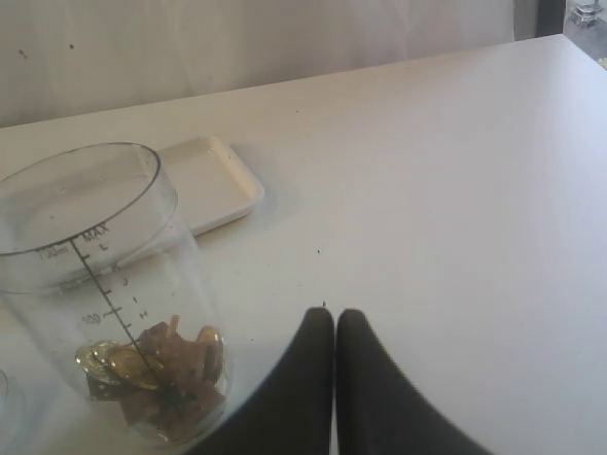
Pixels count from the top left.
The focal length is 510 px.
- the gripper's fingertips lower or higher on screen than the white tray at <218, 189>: Lower
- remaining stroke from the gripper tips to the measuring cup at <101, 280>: 8.5 centimetres
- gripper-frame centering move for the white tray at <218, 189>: Left 10.7 centimetres, then down 7.3 centimetres
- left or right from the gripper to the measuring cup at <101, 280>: Left
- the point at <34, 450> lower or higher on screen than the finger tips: Lower
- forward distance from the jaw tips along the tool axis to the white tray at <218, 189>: 39.1 centimetres
